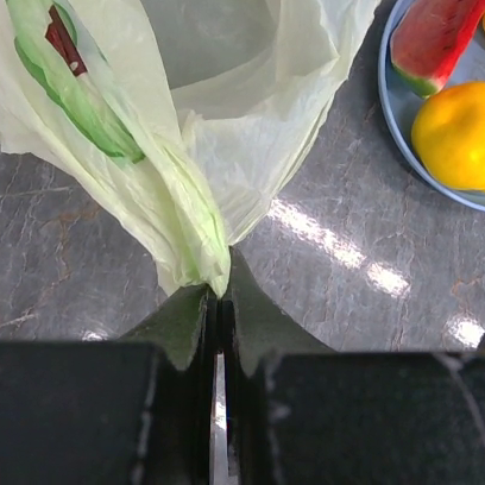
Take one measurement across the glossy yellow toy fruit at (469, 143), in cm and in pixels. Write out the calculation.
True size ~ 7.0 cm
Edge pixels: (465, 189), (476, 82)
Size in the image = sqrt((476 - 465)**2 + (189 - 82)**2) = 108 px
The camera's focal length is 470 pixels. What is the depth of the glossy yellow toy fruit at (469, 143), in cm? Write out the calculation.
Distance = focal length * true size / size in the image = 470 * 7.0 / 108 = 30.5 cm
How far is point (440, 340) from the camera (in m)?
0.348
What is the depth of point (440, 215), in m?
0.355
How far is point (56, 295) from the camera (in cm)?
29.6
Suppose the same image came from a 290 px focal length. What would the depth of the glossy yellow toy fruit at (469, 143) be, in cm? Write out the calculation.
Distance = focal length * true size / size in the image = 290 * 7.0 / 108 = 18.8 cm
